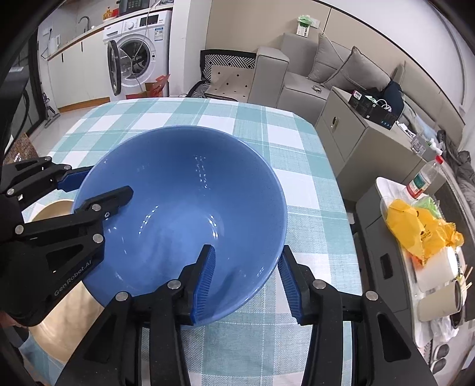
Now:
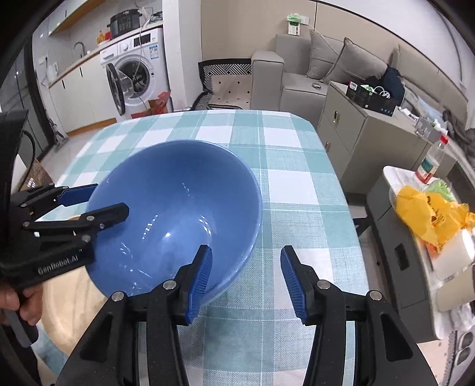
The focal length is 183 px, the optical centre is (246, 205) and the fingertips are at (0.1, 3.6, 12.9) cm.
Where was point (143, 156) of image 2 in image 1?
[149, 139]
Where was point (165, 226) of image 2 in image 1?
[164, 220]
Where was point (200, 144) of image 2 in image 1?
[211, 132]
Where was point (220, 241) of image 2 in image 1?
[224, 240]
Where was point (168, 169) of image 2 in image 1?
[175, 156]
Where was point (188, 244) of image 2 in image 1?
[187, 242]
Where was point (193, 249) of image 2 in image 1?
[195, 248]
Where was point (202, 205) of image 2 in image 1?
[205, 200]
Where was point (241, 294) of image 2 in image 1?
[242, 297]
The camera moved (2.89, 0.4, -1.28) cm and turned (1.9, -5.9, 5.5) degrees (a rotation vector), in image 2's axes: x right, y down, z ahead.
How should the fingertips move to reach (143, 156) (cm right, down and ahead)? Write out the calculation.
Match in image 1: (149, 139)
Lens distortion: noticeable, but triangulation still works here
Corrected for the turn = (149, 139) rotated by (-1.9, 5.9, -5.5) degrees = (168, 157)
Parallax in x = 168 - 143 = 25 px
Pixels from centre = 168 - 246 = -78 px
Depth = (focal length * move right - pixels from centre * move ahead) / parallax = (183 * 2.89 - (-78) * (-1.28)) / 25 = (528.87 - 99.84) / 25 = 429.03 / 25 = 17.2 cm
Right of the camera: about -11.2 cm
Down from the camera: about -5.4 cm
Offset = (right, down, depth) - fingertips = (-11.2, -5.4, 17.2) - (0.1, 3.6, 12.9) = (-11.3, -9.0, 4.3) cm
Is that point where the fingertips would close? no
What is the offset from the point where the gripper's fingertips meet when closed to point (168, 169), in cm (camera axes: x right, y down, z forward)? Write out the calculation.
Match in image 1: (175, 156)
Lens distortion: small
Corrected for the turn = (175, 156) rotated by (-1.9, 5.9, -5.5) degrees = (192, 170)
Parallax in x = 192 - 168 = 24 px
Pixels from centre = 192 - 246 = -54 px
Depth = (focal length * move right - pixels from centre * move ahead) / parallax = (183 * 2.89 - (-54) * (-1.28)) / 24 = (528.87 - 69.12) / 24 = 459.75 / 24 = 19.2 cm
Right of the camera: about -8.9 cm
Down from the camera: about -4.1 cm
Offset = (right, down, depth) - fingertips = (-8.9, -4.1, 19.2) - (0.1, 3.6, 12.9) = (-9.0, -7.7, 6.3) cm
Is that point where the fingertips would close? no
